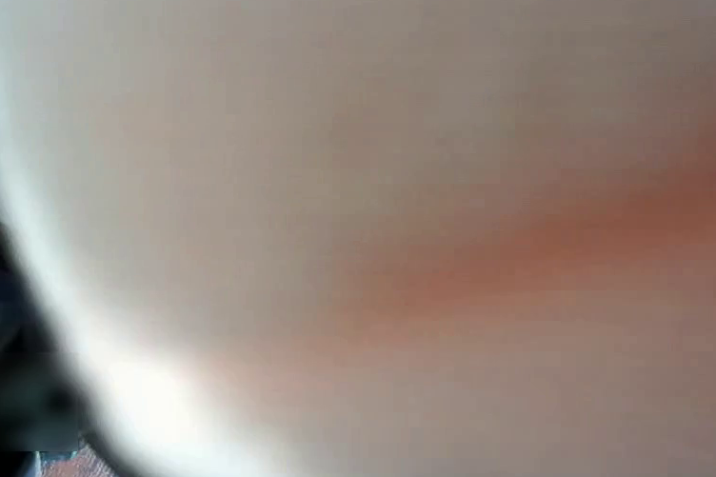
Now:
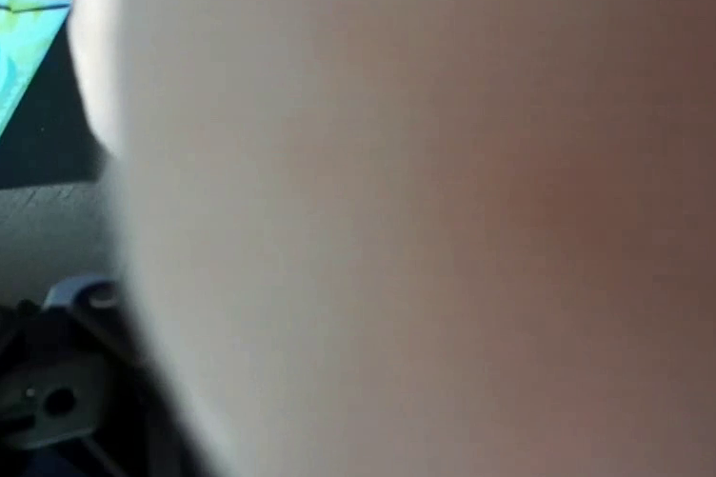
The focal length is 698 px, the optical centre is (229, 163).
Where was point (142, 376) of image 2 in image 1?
on the gripper
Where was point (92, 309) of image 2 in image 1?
on the gripper
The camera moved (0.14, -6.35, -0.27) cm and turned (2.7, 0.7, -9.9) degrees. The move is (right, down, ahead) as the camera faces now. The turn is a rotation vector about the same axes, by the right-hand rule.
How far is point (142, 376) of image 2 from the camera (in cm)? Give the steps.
Same point in image 1: it moves with the camera, so can't triangulate
Depth by eye ≈ 9.7 cm
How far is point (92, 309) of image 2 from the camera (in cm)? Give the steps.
Same point in image 1: it moves with the camera, so can't triangulate
Depth by eye ≈ 11.1 cm
